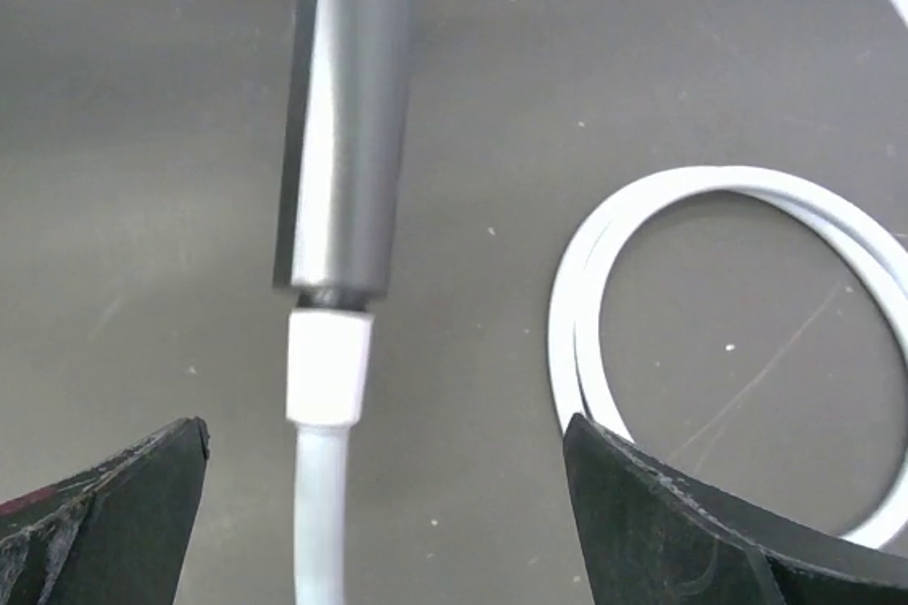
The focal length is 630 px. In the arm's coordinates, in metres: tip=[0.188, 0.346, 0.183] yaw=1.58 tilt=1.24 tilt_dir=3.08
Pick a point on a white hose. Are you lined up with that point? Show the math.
White hose: at (862, 242)
Going straight down, the gripper lands at: (319, 510)
Error right in the picture ≈ 0.334 m
Error up in the picture ≈ 0.168 m
Picture right, in the arm's axes = (cos(yaw), sin(yaw)) = (cos(1.58), sin(1.58)) = (-0.009, 1.000)
Picture up, in the arm's axes = (-sin(yaw), cos(yaw)) = (-1.000, -0.009)
Move = error right × picture right + error up × picture up = 0.334 × (-0.009, 1.000) + 0.168 × (-1.000, -0.009) = (-0.171, 0.332) m
New position = tip + move = (0.188, 0.346) + (-0.171, 0.332) = (0.017, 0.678) m
Length of the move = √((-0.171)² + 0.332²) = 0.373 m
Lined up (within 0.02 m)? 0.373 ≥ 0.02, so no
